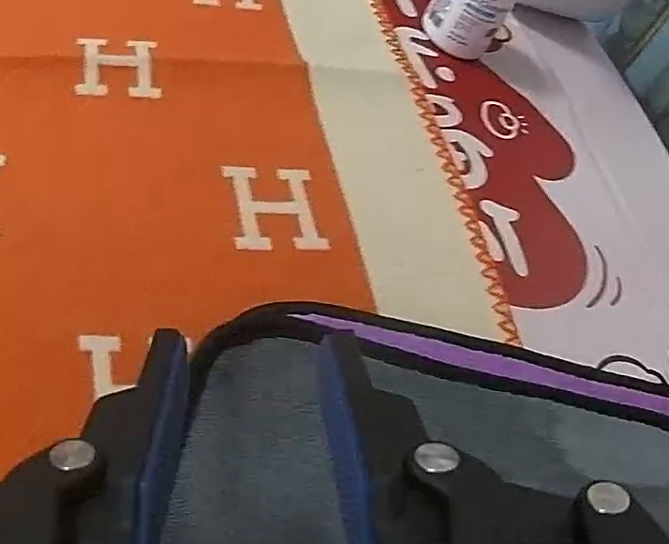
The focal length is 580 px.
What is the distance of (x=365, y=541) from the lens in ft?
0.25

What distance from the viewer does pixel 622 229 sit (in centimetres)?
36.3

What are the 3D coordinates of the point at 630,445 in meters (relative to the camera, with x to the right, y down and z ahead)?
(0.158, 0.094, 0.268)

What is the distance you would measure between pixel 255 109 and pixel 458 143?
127 mm

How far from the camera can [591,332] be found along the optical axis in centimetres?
30.7

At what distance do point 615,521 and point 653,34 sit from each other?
692 mm

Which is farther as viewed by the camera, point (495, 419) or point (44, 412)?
point (495, 419)

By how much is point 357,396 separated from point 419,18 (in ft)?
1.20

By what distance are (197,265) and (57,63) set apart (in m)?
0.14

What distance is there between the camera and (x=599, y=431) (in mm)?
264

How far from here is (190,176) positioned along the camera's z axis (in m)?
0.26

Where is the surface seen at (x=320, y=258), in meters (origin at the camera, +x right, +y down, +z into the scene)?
(-0.006, -0.006, 0.266)

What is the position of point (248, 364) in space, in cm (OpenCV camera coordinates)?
(-3.2, 3.5, 21.6)

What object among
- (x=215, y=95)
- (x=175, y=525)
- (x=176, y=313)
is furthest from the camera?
(x=215, y=95)

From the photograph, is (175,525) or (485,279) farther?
(485,279)

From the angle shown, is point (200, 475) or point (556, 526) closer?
point (556, 526)

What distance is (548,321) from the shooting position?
0.983 ft

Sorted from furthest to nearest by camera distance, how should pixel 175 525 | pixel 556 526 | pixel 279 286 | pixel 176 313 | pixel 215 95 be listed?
pixel 215 95, pixel 279 286, pixel 176 313, pixel 175 525, pixel 556 526

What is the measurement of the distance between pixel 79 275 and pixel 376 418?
0.17m

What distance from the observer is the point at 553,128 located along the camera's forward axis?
38.7cm

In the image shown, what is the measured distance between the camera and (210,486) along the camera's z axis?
0.614ft

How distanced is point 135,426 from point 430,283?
210mm

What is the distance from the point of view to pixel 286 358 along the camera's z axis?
224 millimetres
